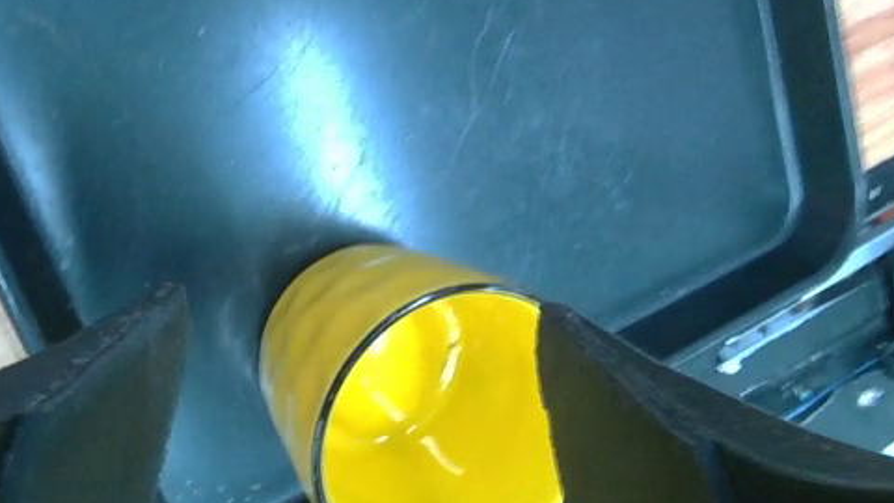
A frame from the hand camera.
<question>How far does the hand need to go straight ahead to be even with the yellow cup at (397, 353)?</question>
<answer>Roughly 2 in.</answer>
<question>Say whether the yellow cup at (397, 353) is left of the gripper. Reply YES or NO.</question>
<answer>NO</answer>
